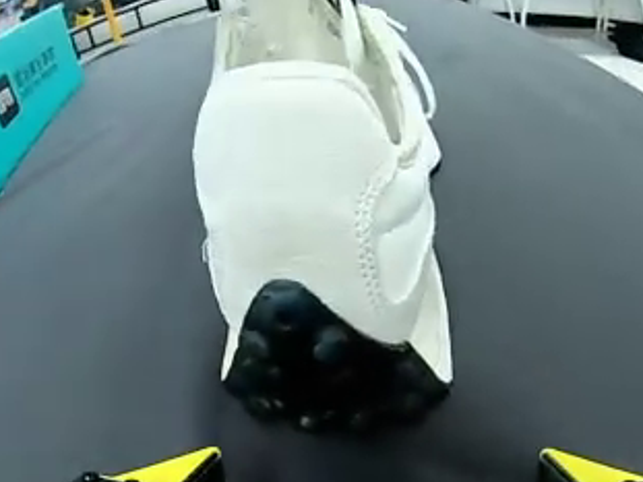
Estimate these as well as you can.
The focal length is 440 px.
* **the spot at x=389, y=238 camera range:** 109 mm.
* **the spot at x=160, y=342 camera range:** 195 mm.
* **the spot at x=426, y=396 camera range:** 148 mm.
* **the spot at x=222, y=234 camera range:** 104 mm.
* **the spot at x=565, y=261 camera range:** 192 mm.
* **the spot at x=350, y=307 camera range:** 107 mm.
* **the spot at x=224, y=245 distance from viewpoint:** 105 mm.
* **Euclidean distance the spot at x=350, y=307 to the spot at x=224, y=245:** 35 mm.
